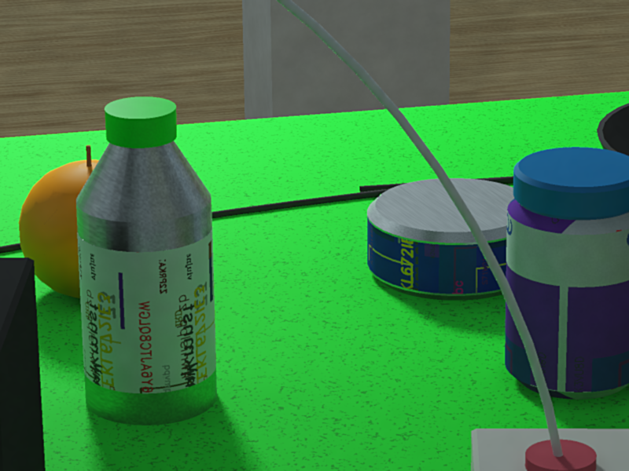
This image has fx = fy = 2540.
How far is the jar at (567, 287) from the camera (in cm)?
111.3
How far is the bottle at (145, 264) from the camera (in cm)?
108.4
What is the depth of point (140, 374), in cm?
107.8
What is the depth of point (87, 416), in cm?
109.6
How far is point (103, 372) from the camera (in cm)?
108.4
